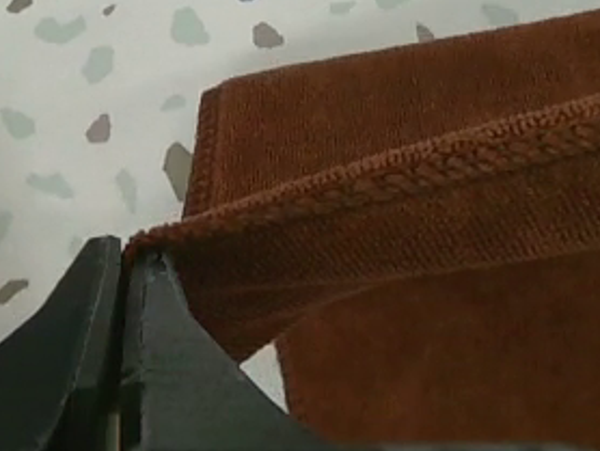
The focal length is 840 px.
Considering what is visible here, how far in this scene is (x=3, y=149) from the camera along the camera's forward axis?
293 millimetres

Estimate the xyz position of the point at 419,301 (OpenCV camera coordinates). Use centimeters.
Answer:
(3.8, 2.3, 28.6)

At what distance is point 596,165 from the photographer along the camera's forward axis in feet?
0.51

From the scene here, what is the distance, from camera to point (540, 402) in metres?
0.28

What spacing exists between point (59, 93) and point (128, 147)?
0.03 m

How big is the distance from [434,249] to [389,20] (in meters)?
0.14

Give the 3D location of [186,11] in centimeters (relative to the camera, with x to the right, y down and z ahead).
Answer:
(-3.9, -7.4, 28.6)

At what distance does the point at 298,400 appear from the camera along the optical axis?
28.5 cm

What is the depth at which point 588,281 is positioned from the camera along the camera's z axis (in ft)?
0.93

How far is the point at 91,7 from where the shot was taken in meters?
0.29

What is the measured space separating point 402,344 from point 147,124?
112 millimetres

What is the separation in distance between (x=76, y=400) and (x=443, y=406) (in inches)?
8.55

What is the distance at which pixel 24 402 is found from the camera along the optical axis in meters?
0.08

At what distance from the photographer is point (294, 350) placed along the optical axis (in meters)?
0.28

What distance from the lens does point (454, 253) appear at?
0.537ft

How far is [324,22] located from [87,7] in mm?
86

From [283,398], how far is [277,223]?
146 millimetres

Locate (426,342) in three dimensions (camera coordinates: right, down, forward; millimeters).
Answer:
(40, 37, 287)
